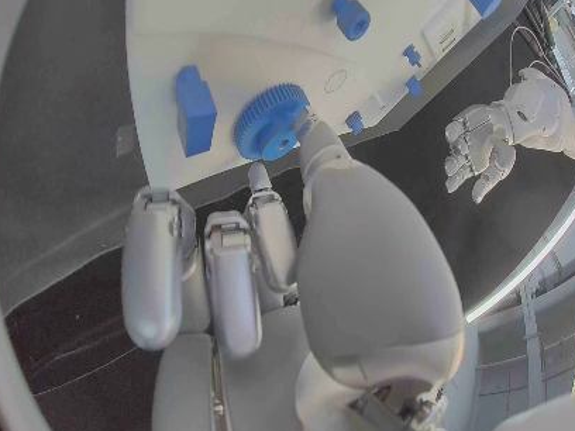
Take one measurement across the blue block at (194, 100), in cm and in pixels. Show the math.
Physical size ≈ 3.1 cm
Opposite edges: (191, 67), (201, 152)
Size in pixels = √((201 − 191)² + (152 − 67)²) = 86 px
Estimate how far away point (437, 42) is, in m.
0.18
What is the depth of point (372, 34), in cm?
12.0
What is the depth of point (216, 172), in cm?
15.5
